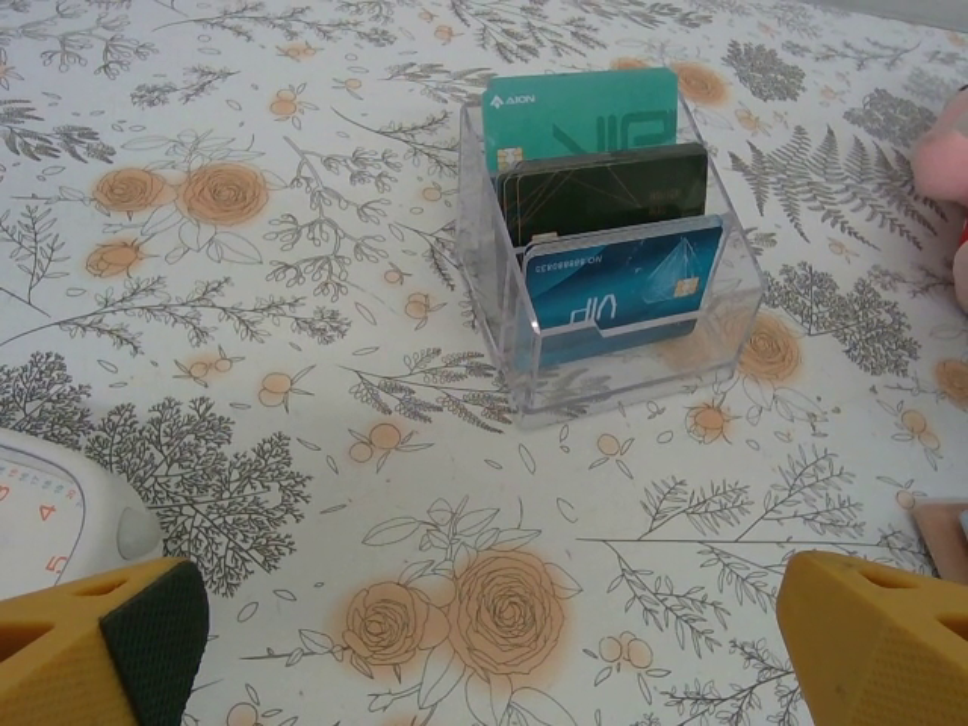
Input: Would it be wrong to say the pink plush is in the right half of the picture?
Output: no
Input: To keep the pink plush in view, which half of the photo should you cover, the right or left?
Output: left
